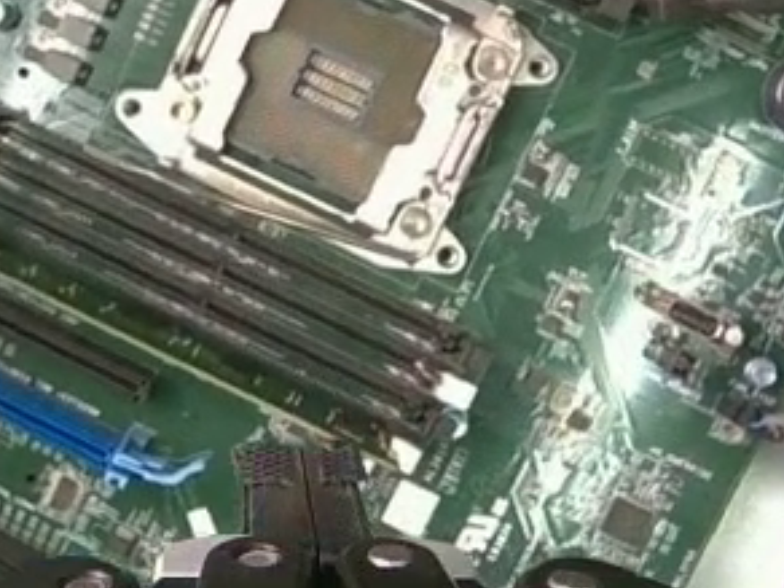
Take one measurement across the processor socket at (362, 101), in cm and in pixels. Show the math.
True size ≈ 8.4 cm
Endpoints: (191, 22), (476, 154)
Size in pixels = √((476 - 191)² + (154 - 22)²) = 314 px
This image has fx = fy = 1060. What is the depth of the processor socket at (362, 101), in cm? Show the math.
Depth = focal length · true size / size in pixels = 1060 · 8.4 / 314 = 28.4 cm
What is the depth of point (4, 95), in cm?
29.5
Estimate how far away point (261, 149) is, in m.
0.29
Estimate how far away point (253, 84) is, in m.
0.28
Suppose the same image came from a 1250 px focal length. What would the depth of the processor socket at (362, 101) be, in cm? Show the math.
Depth = focal length · true size / size in pixels = 1250 · 8.4 / 314 = 33.4 cm
